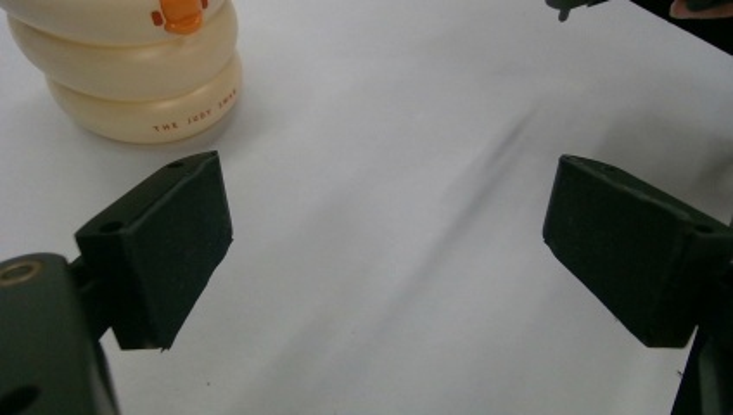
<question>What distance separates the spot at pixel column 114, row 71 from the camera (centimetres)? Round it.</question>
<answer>About 17cm.</answer>
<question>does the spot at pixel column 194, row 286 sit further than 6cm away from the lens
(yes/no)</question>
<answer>Yes.</answer>
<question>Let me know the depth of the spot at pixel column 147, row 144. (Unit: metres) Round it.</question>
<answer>About 0.22m.</answer>
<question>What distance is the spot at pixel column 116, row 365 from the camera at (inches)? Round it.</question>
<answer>About 6in.</answer>
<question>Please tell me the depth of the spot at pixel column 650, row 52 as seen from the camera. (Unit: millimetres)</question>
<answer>About 399mm.</answer>
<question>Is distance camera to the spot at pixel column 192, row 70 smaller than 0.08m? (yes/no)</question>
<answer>No.</answer>
